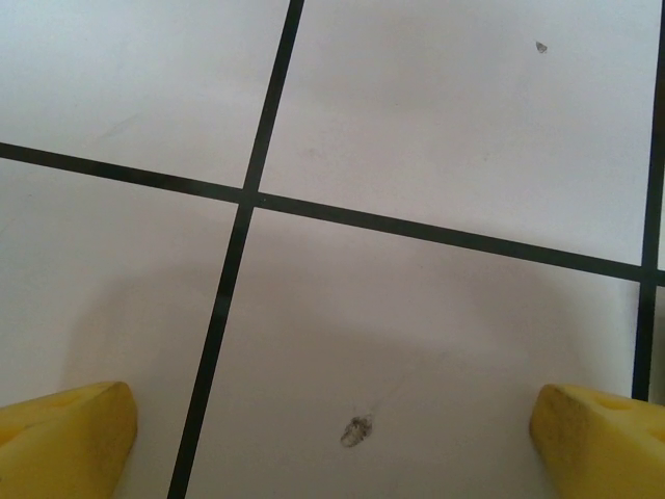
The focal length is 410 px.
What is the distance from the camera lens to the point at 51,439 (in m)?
0.067

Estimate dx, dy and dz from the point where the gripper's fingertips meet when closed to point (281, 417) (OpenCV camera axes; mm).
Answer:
(-13, 4, 0)

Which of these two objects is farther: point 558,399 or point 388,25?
point 388,25

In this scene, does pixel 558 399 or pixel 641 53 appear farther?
pixel 641 53

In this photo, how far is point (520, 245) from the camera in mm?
100

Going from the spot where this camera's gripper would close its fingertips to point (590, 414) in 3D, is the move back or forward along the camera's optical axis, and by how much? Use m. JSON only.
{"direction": "back", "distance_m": 0.017}

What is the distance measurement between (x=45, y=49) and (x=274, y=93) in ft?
0.212

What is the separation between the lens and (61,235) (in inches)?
4.02

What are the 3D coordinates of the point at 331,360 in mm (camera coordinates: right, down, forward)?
(0, 25, 96)

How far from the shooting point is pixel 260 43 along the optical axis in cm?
11.0

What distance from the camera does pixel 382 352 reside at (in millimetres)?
96

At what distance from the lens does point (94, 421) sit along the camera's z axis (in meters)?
0.078

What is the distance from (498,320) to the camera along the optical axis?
0.097 metres

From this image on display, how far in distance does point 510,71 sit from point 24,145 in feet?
0.425

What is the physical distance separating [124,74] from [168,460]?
0.098m

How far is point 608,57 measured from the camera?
4.27 inches

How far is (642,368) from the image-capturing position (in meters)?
0.095

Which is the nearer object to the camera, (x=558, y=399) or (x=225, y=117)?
(x=558, y=399)

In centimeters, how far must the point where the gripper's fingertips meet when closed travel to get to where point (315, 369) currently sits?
0.9

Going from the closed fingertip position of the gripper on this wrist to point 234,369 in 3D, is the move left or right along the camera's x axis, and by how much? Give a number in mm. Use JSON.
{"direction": "left", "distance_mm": 24}

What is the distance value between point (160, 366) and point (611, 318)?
108 millimetres

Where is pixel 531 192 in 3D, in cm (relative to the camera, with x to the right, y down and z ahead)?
(5.0, -1.5, 10.2)

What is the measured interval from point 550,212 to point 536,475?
0.201 ft

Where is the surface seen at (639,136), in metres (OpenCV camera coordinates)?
(0.079, -0.030, 0.105)

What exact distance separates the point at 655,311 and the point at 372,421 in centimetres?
7.2
